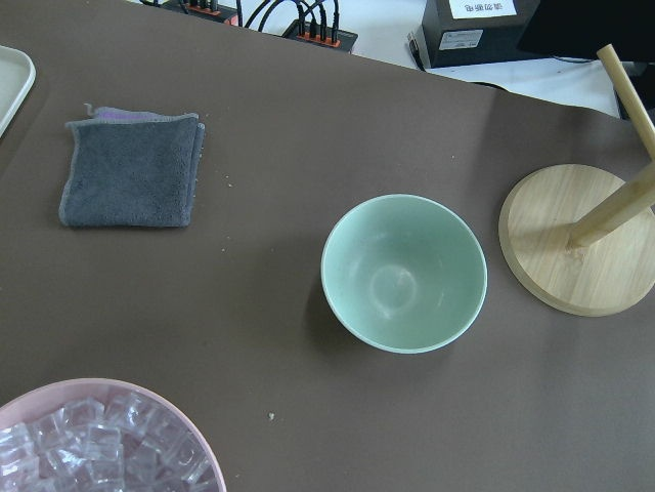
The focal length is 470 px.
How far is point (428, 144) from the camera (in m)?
0.490
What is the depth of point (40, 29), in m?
0.544
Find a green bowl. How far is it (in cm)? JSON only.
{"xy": [403, 267], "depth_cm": 43.2}
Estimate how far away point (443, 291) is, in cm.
41.2
